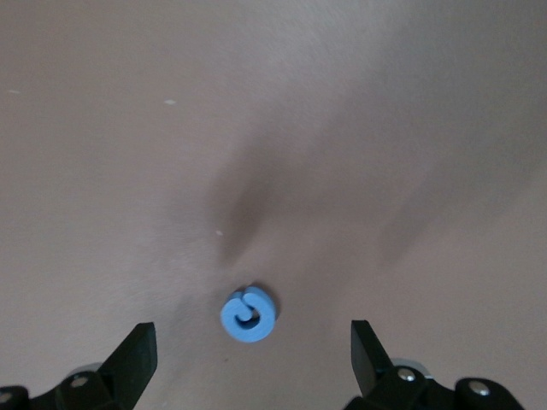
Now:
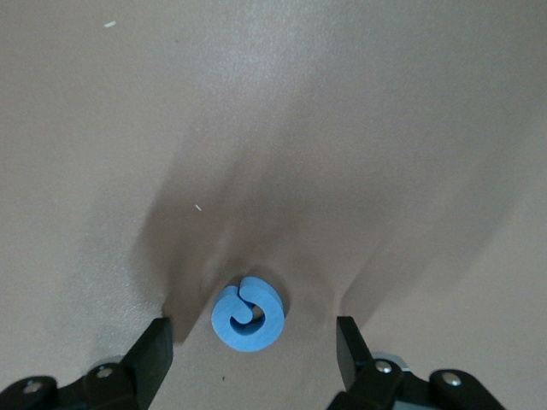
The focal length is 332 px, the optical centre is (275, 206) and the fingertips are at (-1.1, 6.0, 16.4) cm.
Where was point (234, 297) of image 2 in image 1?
[239, 300]
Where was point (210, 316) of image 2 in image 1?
[220, 312]
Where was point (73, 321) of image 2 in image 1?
[122, 307]
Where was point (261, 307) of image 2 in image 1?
[258, 310]
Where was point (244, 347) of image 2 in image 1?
[244, 338]
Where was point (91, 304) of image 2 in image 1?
[137, 293]
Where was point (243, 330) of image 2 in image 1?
[243, 326]
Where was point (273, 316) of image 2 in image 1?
[266, 317]
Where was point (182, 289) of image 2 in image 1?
[202, 290]
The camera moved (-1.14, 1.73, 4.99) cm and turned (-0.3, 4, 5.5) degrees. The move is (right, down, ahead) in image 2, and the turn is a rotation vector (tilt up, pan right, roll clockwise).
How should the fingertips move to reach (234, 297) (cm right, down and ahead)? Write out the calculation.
Same point in image 1: (239, 300)
Lens distortion: small
Corrected for the turn = (239, 300) rotated by (0.3, -4, -5.5) degrees = (225, 303)
Shift in x = 225 - 234 = -9 px, too small to triangulate
Depth by eye ≈ 14.3 cm
Right of the camera = (x - centre x) * depth / focal length = (234 - 275) * 14.3 / 332 = -1.8 cm
Down from the camera = (y - centre y) * depth / focal length = (297 - 206) * 14.3 / 332 = 3.9 cm
Offset = (right, down, depth) - fingertips = (-1.8, 3.9, 14.3) - (-1.1, 6.0, 16.4) = (-0.7, -2.1, -2.1) cm
Is that point where the fingertips would close? no
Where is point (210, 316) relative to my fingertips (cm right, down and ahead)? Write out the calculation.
Same point in image 1: (220, 312)
Lens distortion: small
Corrected for the turn = (220, 312) rotated by (0.3, -4, -5.5) degrees = (207, 317)
Shift in x = 207 - 210 = -3 px, too small to triangulate
Depth by eye ≈ 15.3 cm
Right of the camera = (x - centre x) * depth / focal length = (210 - 275) * 15.3 / 332 = -3.0 cm
Down from the camera = (y - centre y) * depth / focal length = (316 - 206) * 15.3 / 332 = 5.1 cm
Offset = (right, down, depth) - fingertips = (-3.0, 5.1, 15.3) - (-1.1, 6.0, 16.4) = (-1.9, -0.9, -1.1) cm
Is that point where the fingertips would close? maybe
